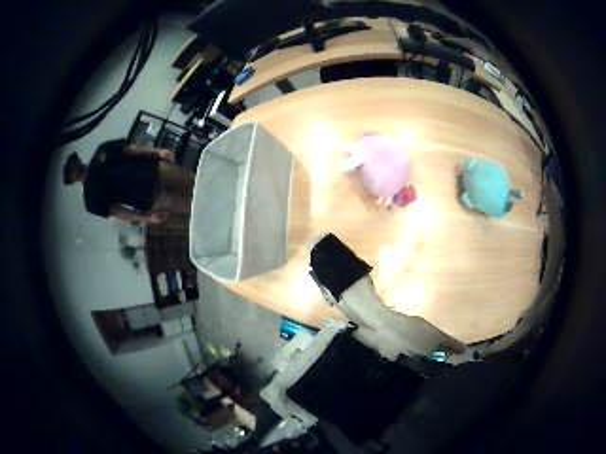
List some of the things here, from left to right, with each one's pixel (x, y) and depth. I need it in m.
grey storage bin: [243, 180]; 0.465 m
pink plush toy: [383, 167]; 0.204 m

